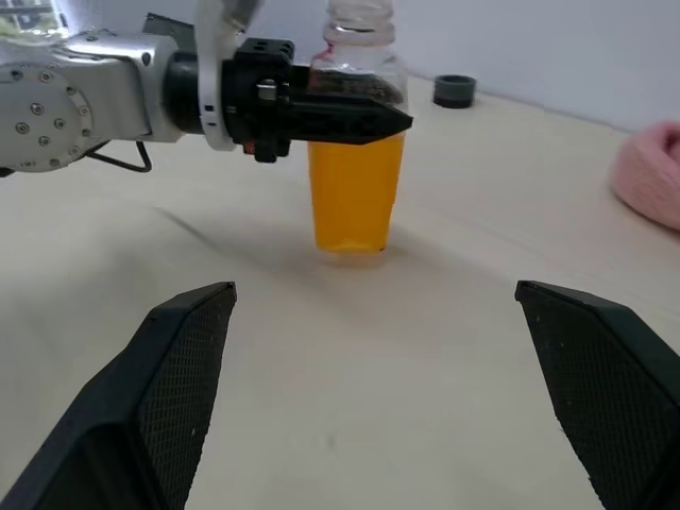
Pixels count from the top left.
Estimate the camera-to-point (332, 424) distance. 21.5 centimeters
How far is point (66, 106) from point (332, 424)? 21.6 centimeters
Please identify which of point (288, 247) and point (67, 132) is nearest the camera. point (67, 132)
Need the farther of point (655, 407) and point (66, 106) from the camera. point (66, 106)
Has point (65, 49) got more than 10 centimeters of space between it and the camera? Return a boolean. true
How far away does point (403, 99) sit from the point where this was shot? 24.6 centimeters
